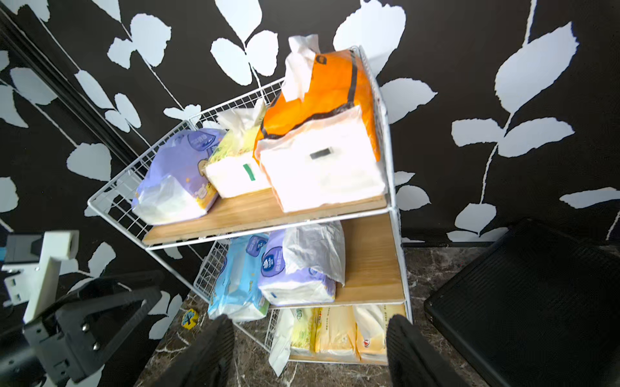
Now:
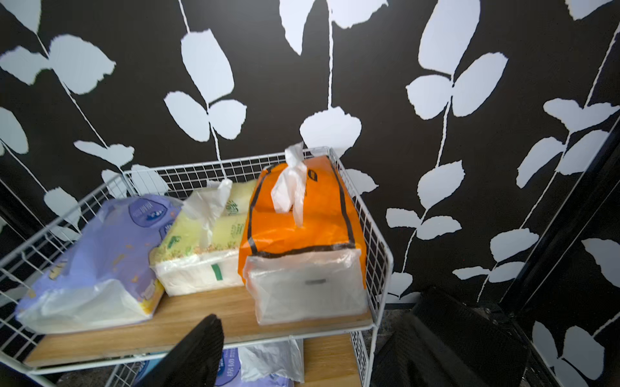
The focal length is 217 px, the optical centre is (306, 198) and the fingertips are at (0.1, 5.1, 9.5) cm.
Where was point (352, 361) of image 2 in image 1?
[396, 273]
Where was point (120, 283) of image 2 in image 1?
[176, 180]
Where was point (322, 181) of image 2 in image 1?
[332, 63]
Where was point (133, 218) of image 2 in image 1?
[191, 144]
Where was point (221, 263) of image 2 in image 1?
[251, 163]
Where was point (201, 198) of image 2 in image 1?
[235, 114]
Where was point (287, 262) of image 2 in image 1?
[290, 136]
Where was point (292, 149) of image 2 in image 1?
[297, 37]
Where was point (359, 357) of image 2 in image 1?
[401, 269]
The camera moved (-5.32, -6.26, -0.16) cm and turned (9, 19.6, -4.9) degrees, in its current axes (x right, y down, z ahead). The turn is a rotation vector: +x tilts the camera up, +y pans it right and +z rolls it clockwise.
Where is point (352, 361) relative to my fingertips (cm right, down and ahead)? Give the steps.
Same point in image 1: (396, 273)
Lens distortion: small, but non-square pixels can throw off triangulation
Depth by eye ≈ 29.6 cm
Right of the camera ≈ 6.3 cm
Down from the camera ≈ 20.7 cm
From the fingertips = (right, down, depth) - fingertips = (6.3, 20.7, 29.6) - (0.1, 5.1, 9.5) = (6.2, 15.6, 20.1) cm
Between the fingers? no
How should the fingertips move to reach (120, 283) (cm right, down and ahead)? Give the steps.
Same point in image 1: (176, 180)
Lens distortion: small, but non-square pixels can throw off triangulation
Depth by eye ≈ 16.7 cm
Right of the camera ≈ -14.4 cm
Down from the camera ≈ 6.1 cm
From the fingertips = (right, down, depth) - fingertips = (-14.4, 6.1, 16.7) - (0.1, 5.1, 9.5) = (-14.5, 1.0, 7.2) cm
Between the fingers? no
